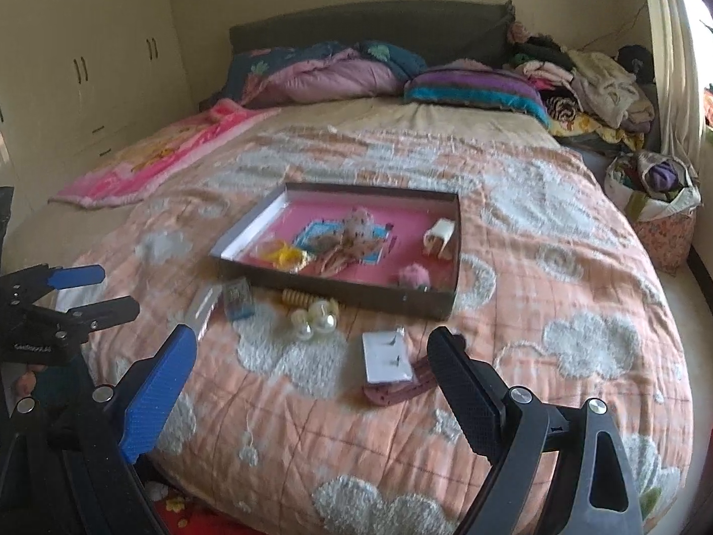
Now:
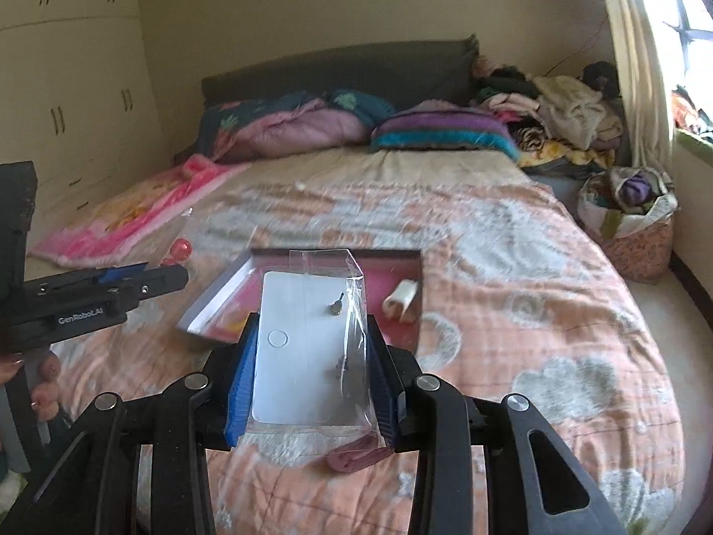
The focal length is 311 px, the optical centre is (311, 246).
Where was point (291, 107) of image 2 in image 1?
[322, 56]
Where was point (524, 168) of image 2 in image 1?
[555, 136]
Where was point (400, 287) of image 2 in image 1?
[438, 225]
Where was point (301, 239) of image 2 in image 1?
[335, 177]
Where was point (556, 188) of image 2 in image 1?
[586, 159]
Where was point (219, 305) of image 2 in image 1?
[252, 236]
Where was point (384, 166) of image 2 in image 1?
[417, 118]
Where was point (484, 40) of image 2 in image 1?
[520, 7]
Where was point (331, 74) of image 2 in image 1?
[363, 27]
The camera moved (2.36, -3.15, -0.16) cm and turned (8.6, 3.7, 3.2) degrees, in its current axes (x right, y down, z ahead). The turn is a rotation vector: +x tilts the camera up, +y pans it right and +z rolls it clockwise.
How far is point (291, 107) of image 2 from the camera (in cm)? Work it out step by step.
Same point in image 1: (322, 56)
Lens distortion: too large to triangulate
Estimated depth: about 146.0 cm
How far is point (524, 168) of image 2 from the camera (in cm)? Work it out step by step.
Same point in image 1: (555, 136)
Lens distortion: too large to triangulate
Estimated depth: about 126.5 cm
